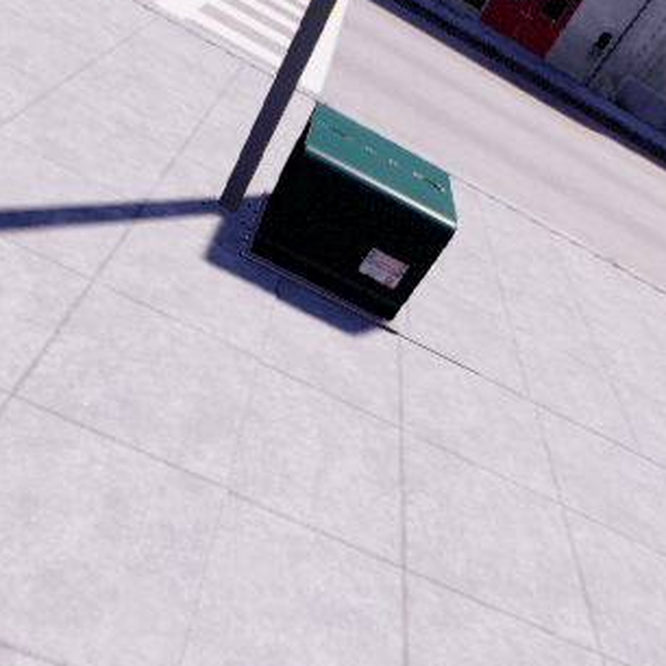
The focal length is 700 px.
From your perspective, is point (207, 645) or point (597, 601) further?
point (597, 601)

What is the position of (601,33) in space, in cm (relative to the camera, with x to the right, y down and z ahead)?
(999, -1117, 2840)

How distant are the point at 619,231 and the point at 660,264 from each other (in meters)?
0.99

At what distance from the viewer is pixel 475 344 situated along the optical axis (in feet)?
21.9

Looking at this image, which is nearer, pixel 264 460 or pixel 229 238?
pixel 264 460

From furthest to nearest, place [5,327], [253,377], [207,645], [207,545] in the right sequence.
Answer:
[253,377] > [5,327] > [207,545] > [207,645]

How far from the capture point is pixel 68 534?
3.04 m

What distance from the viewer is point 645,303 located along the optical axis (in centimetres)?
1044

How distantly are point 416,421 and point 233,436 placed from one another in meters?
1.66

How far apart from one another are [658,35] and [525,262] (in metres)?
23.7

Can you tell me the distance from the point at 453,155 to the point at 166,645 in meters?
11.0

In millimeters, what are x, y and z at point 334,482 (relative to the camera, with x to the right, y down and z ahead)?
(-9, 935, 4257)

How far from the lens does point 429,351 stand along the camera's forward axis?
6.17 meters

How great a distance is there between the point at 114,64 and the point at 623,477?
649cm

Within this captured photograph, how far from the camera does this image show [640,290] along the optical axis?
10.9 m

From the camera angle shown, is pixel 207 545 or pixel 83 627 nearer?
pixel 83 627

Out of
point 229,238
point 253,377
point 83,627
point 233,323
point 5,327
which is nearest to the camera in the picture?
point 83,627

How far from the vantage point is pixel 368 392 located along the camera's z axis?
17.1 feet

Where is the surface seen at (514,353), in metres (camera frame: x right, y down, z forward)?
(1.73, 0.23, 6.96)

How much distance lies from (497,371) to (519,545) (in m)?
2.08

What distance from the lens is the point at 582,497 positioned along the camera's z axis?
18.4ft

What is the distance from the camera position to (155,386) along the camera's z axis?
4077 mm

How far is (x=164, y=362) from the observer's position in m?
4.28
